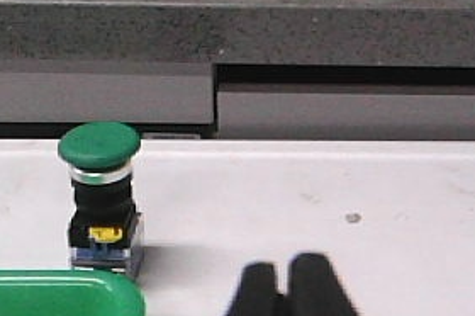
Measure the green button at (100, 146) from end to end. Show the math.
Real size ~ 3.7 cm
Edges: (58, 146), (138, 146)
Apparent size = 138 - 58 = 80 px
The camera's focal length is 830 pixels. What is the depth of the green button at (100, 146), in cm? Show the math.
Depth = focal length * real size / apparent size = 830 * 3.7 / 80 = 38.4 cm
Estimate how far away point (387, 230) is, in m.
0.470
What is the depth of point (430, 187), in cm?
51.1
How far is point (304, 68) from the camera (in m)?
0.558
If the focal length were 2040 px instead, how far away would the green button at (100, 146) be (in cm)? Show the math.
Depth = focal length * real size / apparent size = 2040 * 3.7 / 80 = 94.3 cm
